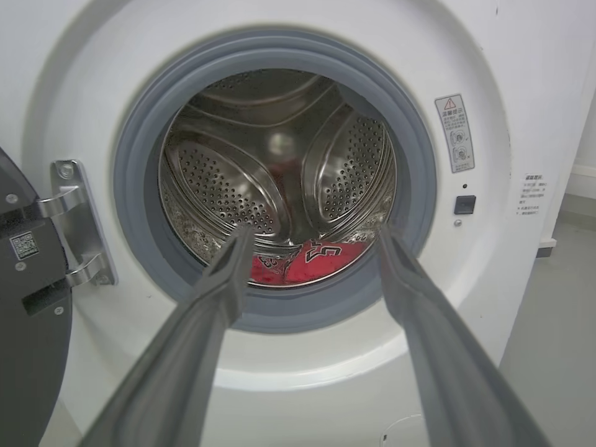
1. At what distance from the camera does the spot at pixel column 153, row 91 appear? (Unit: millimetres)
As far as I can tell, the spot at pixel column 153, row 91 is 279 millimetres from the camera.
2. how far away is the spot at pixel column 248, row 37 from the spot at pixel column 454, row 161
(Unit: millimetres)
Between the spot at pixel column 454, row 161 and the spot at pixel column 248, row 37, the distance is 238 millimetres.
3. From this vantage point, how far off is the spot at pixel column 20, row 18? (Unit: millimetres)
The spot at pixel column 20, row 18 sits 238 millimetres from the camera.
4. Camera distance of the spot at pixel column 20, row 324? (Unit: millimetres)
The spot at pixel column 20, row 324 has a depth from the camera of 273 millimetres.
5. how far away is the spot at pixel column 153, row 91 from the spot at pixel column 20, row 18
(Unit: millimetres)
From the spot at pixel column 20, row 18 to the spot at pixel column 153, row 91 it is 107 millimetres.
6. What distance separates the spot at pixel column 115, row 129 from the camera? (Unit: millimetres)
The spot at pixel column 115, row 129 lies at roughly 295 millimetres from the camera.
